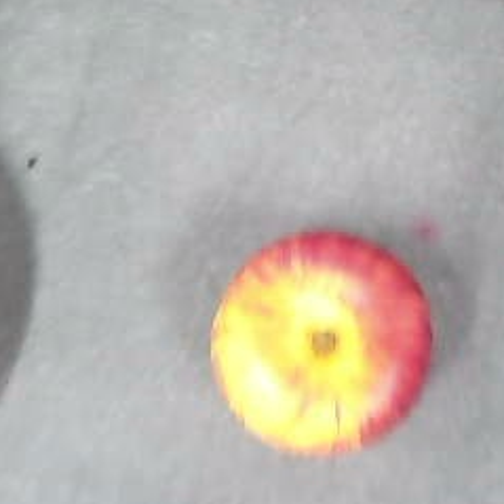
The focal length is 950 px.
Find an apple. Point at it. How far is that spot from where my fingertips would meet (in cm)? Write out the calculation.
Where the fingertips would meet: pixel (311, 395), depth: about 13.4 cm
Apple: pixel (321, 332), depth: about 29.2 cm
Forward = object depth - fingertip depth = 29.2 - 13.4 = 15.8 cm
Right of the fingertips: about 0.3 cm
Down from the fingertips: about 1.1 cm
Total distance = sqrt(forward^2 + right^2 + down^2) = sqrt(15.8^2 + 0.3^2 + 1.1^2) = 15.8 cm
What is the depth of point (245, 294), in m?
0.30
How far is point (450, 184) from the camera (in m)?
0.37
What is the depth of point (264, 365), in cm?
28.9
